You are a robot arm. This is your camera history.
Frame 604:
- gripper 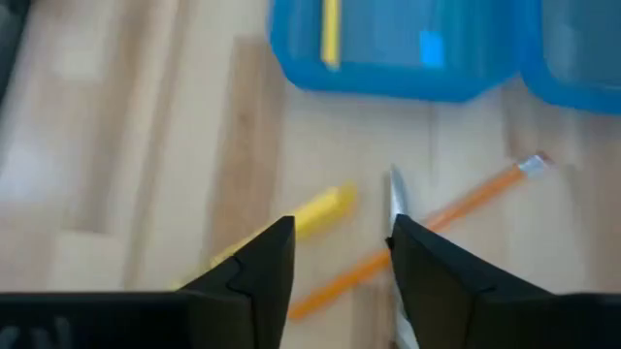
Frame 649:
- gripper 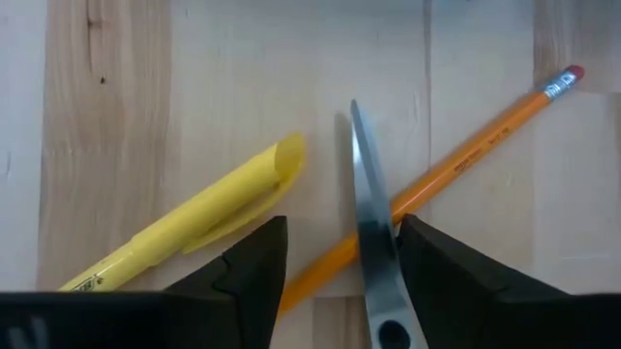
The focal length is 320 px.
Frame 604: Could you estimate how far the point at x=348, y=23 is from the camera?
The depth is 21.1 centimetres.

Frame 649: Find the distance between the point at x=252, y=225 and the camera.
10.7 centimetres.

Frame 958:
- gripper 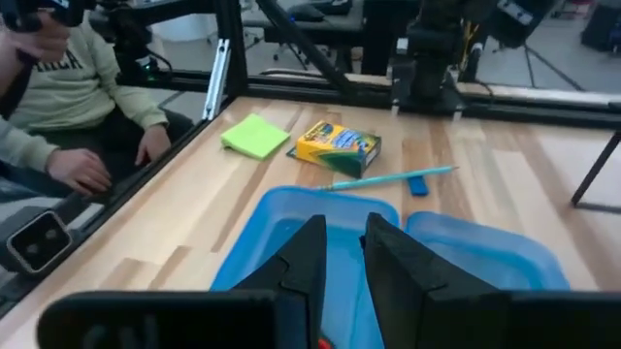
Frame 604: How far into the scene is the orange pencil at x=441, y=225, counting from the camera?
Approximately 18.3 centimetres.

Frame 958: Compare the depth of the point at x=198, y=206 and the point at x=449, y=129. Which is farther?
I think the point at x=449, y=129.

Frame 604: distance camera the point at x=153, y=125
Roughly 19.9 centimetres from the viewpoint.

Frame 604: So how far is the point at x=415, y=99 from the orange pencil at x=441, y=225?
The distance is about 7.8 centimetres.

